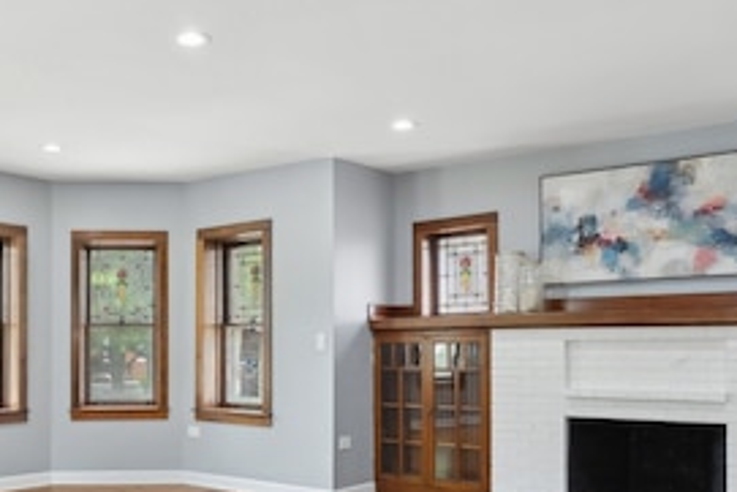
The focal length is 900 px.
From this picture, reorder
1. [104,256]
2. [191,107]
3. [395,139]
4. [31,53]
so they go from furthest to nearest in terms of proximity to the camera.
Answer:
[104,256], [395,139], [191,107], [31,53]

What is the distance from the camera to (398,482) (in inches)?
284

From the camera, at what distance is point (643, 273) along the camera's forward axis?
21.4ft

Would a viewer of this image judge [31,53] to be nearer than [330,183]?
Yes

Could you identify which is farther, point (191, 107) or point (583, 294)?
point (583, 294)

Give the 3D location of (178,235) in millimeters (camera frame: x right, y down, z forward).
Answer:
(-1679, -91, 7838)

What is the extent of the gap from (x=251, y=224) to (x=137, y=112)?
2005 mm

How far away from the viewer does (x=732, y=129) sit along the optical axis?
6.39m

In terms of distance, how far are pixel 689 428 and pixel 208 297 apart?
3.90 meters

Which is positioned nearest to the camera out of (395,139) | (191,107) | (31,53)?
(31,53)

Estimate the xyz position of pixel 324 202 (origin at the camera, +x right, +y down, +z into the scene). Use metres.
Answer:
(-0.36, -0.32, 7.14)

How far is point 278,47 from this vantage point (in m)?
4.62

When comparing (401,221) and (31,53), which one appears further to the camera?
(401,221)

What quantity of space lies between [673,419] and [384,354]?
2.31m

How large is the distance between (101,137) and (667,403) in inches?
165

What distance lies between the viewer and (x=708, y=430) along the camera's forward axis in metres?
5.95

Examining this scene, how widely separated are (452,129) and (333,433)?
7.97 feet

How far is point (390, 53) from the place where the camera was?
4.78 meters

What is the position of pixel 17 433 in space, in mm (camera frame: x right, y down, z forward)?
(-2944, 1559, 7135)

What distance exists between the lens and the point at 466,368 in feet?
23.0

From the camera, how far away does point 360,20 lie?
4.31 meters

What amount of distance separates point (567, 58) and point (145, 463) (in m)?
4.82

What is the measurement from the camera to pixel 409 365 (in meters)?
7.28
